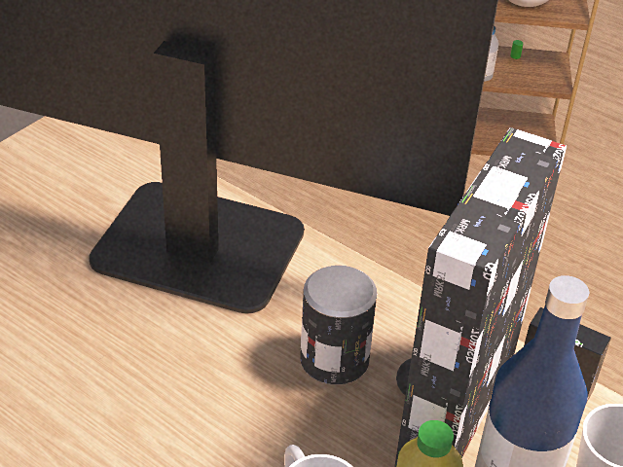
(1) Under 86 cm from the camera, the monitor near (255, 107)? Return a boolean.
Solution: False
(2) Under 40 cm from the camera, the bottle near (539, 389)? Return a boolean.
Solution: False
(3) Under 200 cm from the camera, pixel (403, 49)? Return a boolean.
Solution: True
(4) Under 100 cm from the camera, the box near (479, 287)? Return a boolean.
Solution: True
